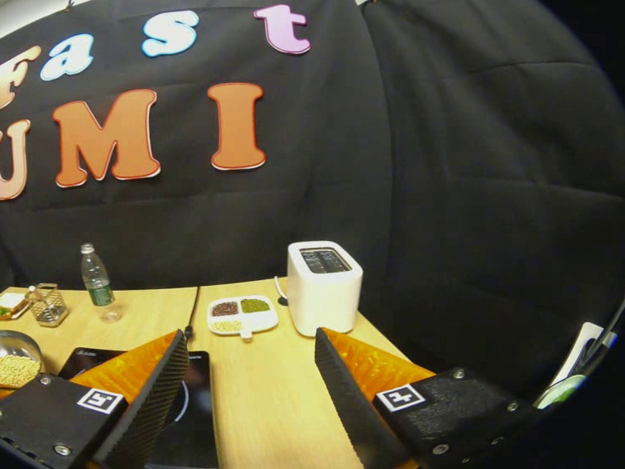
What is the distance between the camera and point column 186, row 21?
About 53.0 centimetres from the camera.
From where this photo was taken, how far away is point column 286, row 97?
That's 76.9 centimetres.
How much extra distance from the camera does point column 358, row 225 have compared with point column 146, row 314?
Looks like 43.2 centimetres.
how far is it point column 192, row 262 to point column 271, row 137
Somewhere around 52.7 centimetres.
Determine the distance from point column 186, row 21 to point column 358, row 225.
It's about 104.8 centimetres.
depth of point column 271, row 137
I'd say 78.8 centimetres.
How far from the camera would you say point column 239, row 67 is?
I'd say 66.9 centimetres.
